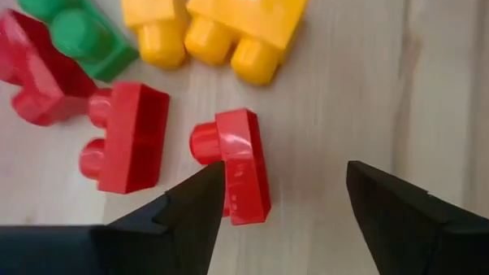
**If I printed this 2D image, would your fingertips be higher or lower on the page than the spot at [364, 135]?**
In the 2D image, the fingertips appear lower than the spot at [364, 135].

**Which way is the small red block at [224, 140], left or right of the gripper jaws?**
Hmm, left.

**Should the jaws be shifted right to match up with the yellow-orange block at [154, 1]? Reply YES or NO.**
NO

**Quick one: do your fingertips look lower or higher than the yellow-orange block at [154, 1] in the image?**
The fingertips are lower in the image.

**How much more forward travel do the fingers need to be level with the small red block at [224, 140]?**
Roughly 35 mm ahead of the tips.

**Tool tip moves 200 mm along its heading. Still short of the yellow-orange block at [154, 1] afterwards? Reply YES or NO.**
NO

